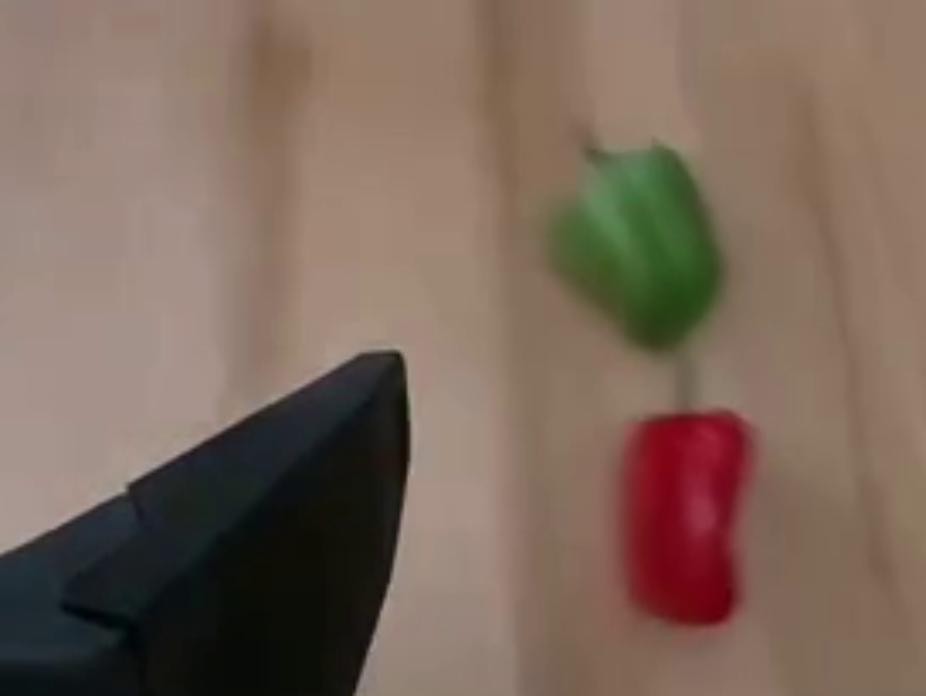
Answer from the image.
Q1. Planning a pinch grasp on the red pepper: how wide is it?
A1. 18mm, roughly.

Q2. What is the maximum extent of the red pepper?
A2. It's 34mm long.

